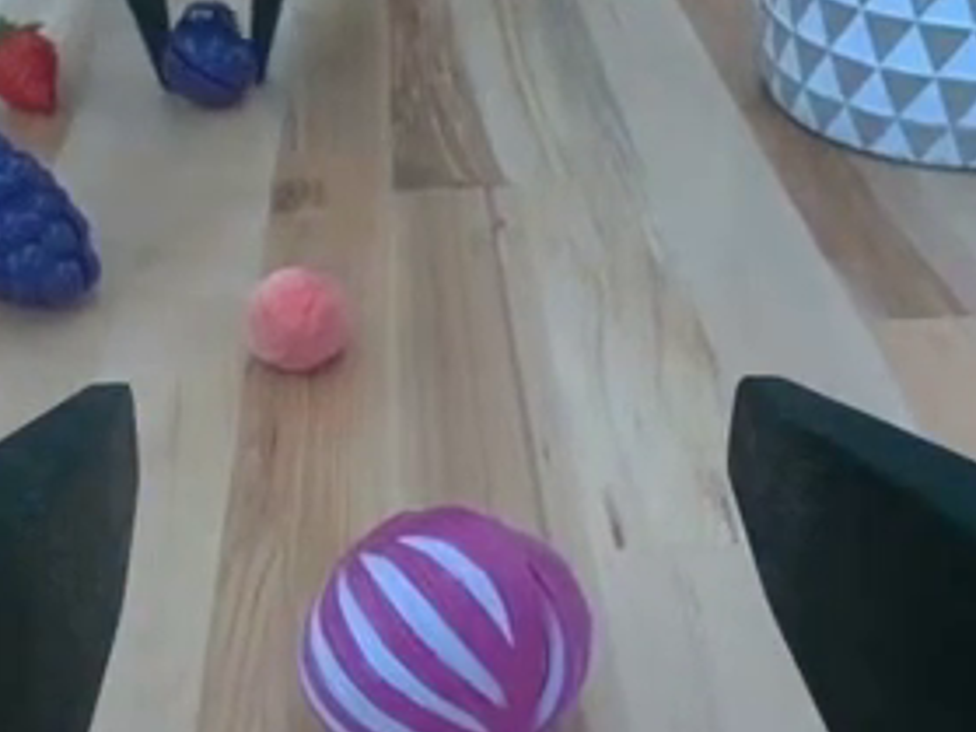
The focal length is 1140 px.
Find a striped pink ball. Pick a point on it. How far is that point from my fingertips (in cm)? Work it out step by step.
Where the fingertips would meet: pixel (439, 424), depth ~ 10.9 cm
Striped pink ball: pixel (446, 635), depth ~ 19.5 cm
Ahead = object depth - fingertip depth = 19.5 - 10.9 = 8.6 cm
Right of the fingertips ~ 1.0 cm
Down from the fingertips ~ 5.1 cm
Distance = sqrt(ahead**2 + right**2 + down**2) = sqrt(8.6**2 + 1.0**2 + 5.1**2) = 10.0 cm
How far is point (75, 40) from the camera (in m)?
0.541
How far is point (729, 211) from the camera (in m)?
0.373
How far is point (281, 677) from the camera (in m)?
0.241
